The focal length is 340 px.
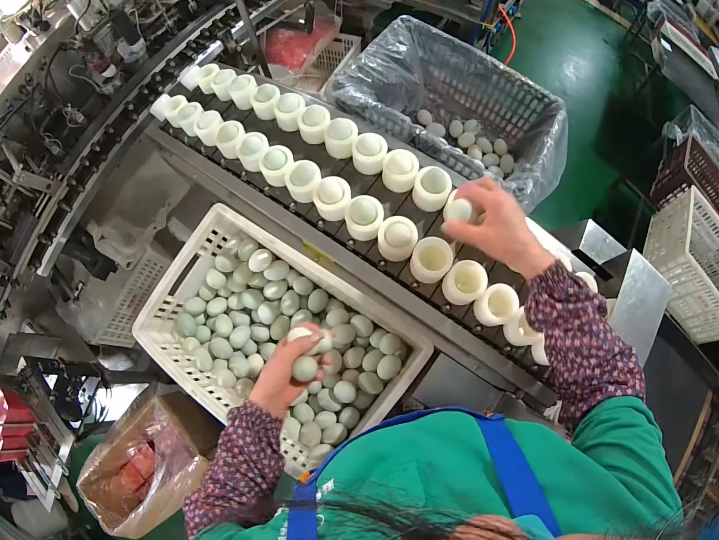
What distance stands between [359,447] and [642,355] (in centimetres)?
50.0

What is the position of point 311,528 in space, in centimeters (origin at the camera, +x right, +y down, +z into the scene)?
(-4.0, 22.6, 23.4)

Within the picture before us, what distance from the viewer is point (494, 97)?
73.4 centimetres

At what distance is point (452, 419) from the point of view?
1.060 feet

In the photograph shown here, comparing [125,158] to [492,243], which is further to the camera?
[125,158]

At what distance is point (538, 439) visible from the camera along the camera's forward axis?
10.15 inches

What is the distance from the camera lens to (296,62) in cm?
124.7

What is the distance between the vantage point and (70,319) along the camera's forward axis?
36.32 inches

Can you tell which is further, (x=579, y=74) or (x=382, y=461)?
(x=579, y=74)

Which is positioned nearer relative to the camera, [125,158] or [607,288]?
[607,288]

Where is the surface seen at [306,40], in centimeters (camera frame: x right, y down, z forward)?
(-22.2, -102.2, 125.4)

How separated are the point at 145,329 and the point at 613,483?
0.745 m

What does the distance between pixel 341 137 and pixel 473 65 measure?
0.392m

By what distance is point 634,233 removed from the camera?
1383 millimetres

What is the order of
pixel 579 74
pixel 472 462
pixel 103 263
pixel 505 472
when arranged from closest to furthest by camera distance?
pixel 505 472 < pixel 472 462 < pixel 103 263 < pixel 579 74

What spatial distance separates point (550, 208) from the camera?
6.017 feet

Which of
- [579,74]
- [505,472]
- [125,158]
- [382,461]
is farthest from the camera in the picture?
[579,74]

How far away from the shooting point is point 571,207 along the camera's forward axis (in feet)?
5.780

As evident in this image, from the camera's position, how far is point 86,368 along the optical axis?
78.4 centimetres

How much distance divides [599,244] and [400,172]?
44.1 centimetres

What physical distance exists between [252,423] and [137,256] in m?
0.792

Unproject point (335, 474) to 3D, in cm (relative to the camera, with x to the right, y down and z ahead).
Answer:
(-2.2, 20.2, 29.4)

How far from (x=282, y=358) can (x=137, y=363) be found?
1.251m
